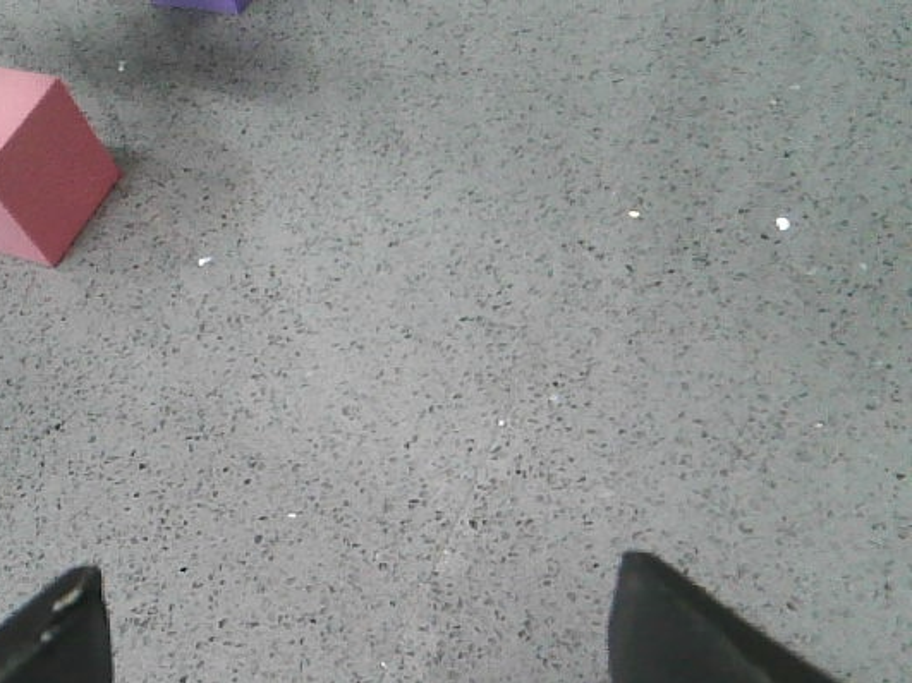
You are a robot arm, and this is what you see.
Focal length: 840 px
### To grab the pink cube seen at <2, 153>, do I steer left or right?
Left.

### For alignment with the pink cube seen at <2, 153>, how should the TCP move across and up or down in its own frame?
14.9 cm to the left, 4.0 cm up.

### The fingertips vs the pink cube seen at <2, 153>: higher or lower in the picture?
Lower.

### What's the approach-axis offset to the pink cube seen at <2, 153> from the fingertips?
Approximately 26.0 cm.

